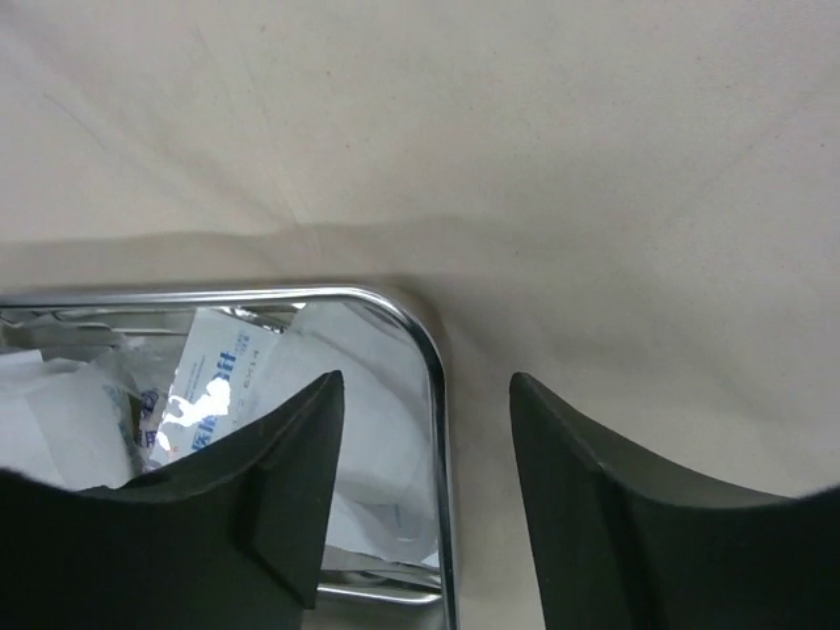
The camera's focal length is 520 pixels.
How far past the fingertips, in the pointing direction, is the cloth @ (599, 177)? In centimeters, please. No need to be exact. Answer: Roughly 6 centimeters
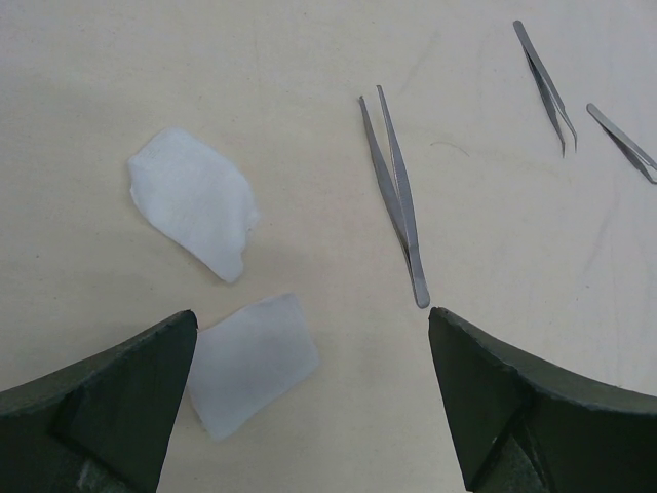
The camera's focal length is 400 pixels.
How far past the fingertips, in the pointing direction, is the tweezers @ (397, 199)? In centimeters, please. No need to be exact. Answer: Roughly 11 centimeters
